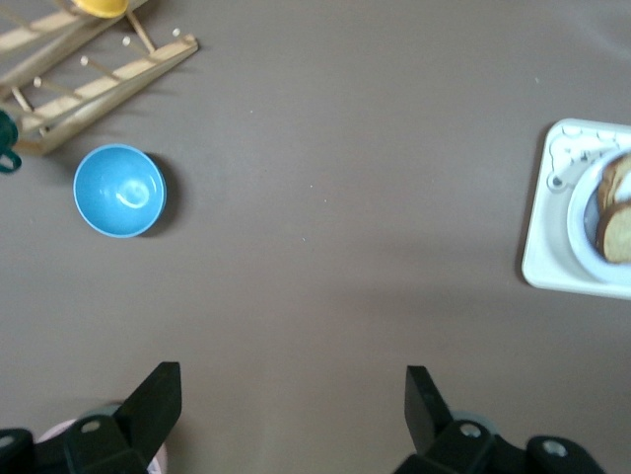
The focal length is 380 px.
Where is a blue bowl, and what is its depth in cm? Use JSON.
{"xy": [119, 188], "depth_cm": 59.4}
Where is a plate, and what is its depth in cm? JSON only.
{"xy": [584, 216], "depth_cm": 61.0}
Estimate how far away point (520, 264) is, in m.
0.62
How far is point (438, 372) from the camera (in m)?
0.64
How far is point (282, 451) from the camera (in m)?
0.66
